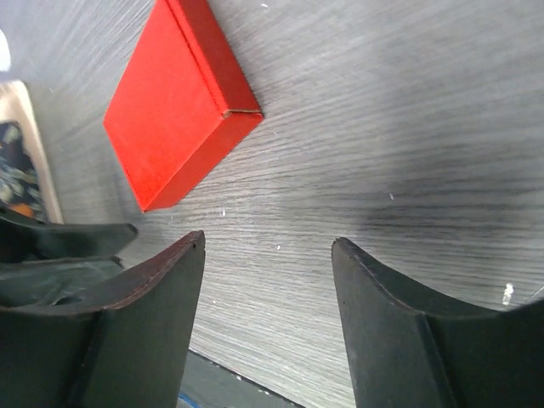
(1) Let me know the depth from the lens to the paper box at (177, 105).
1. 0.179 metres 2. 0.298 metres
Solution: 1.
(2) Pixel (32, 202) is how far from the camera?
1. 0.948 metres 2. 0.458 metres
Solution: 2.
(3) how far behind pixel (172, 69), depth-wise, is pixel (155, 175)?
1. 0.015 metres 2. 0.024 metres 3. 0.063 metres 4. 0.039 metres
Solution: 4.
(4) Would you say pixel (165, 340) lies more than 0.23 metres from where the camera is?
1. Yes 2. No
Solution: 2.
